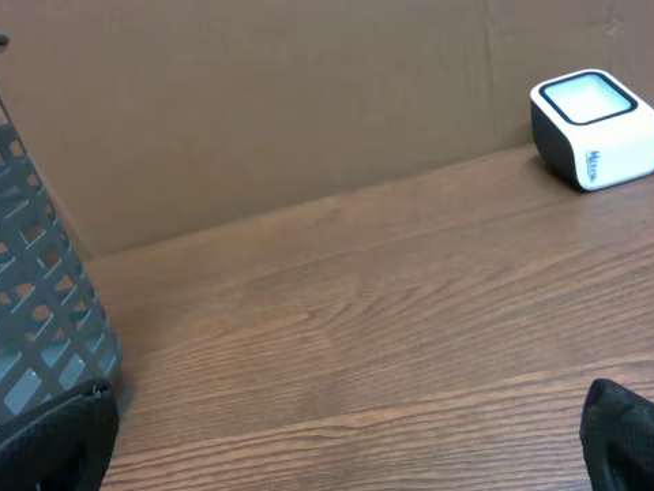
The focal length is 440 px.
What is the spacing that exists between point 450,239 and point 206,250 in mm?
324

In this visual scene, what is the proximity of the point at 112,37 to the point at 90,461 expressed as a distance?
0.615 m

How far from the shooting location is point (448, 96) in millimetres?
571

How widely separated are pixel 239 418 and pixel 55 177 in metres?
0.544

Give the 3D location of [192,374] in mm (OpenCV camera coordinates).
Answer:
(-116, 112, 386)

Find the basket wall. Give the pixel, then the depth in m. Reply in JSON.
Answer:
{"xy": [0, 274], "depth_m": 0.271}

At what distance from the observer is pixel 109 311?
532 millimetres

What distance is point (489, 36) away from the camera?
0.532 m

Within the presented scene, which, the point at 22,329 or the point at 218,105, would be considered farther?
the point at 218,105

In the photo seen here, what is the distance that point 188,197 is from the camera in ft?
2.218

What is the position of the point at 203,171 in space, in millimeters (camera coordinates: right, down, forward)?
(-179, -108, 653)

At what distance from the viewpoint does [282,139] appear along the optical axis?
619mm

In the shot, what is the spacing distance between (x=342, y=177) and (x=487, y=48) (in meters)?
0.250

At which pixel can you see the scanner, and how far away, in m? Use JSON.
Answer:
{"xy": [596, 130], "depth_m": 0.424}

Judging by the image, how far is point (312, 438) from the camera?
0.294 m

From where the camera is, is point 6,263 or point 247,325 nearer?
point 6,263

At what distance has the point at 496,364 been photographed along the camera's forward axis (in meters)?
0.299

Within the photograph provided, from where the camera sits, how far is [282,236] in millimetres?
566

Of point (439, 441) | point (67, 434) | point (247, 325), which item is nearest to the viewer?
point (67, 434)
